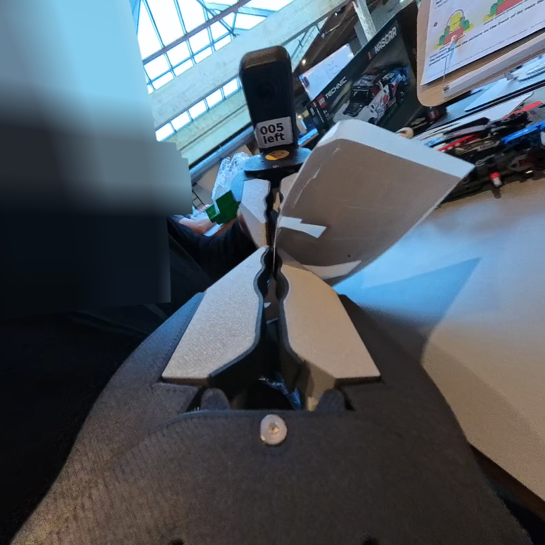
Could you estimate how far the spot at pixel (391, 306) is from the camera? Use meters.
0.215 meters
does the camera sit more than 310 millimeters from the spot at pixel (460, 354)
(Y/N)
N
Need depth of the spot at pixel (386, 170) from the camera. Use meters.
0.093 meters
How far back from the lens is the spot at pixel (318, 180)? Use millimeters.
99 millimeters
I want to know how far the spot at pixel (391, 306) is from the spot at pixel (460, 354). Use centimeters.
6.9 centimeters
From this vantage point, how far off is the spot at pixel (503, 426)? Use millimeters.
114 millimeters
